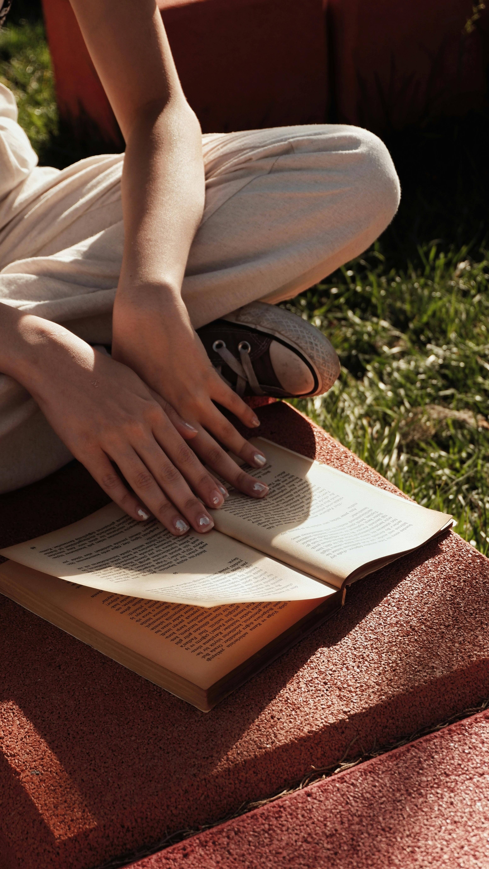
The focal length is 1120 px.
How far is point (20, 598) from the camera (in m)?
0.723
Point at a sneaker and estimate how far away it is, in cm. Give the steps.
Pixel: (270, 352)
Endpoints: (197, 331), (338, 373)
Size in the image = sqrt((338 - 197)**2 + (373 - 331)**2) = 147 px
Actual size ~ 11.5 cm
Depth = focal length * actual size / size in the image = 1120 * 11.5 / 147 = 87.6 cm
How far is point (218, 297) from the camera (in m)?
0.872
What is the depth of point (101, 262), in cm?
86.3
